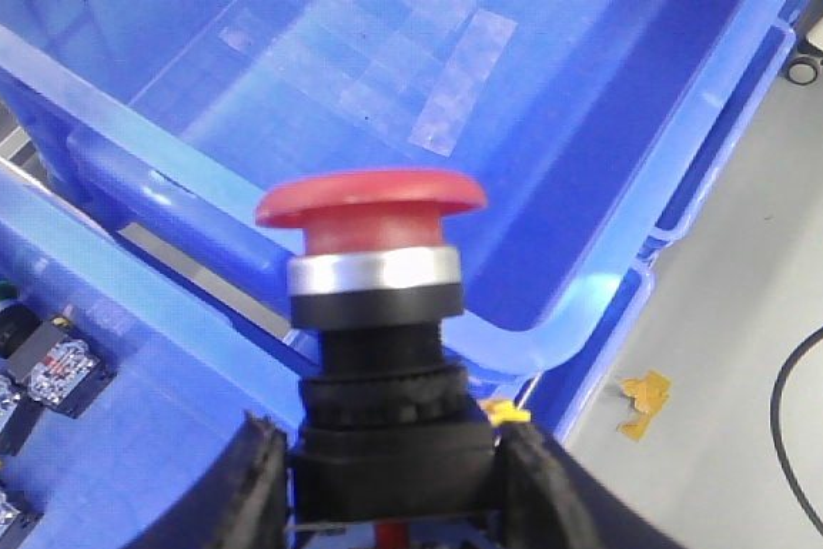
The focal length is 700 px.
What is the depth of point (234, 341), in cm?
23.3
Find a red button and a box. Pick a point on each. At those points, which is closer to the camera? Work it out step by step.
Red button: at (371, 214), depth ≈ 10.6 cm
Box: at (531, 344), depth ≈ 24.2 cm
Comparison: 10.6 < 24.2
Answer: red button
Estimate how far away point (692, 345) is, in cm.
141.2
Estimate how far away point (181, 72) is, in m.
0.466
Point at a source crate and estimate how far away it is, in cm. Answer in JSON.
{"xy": [147, 472], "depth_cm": 37.3}
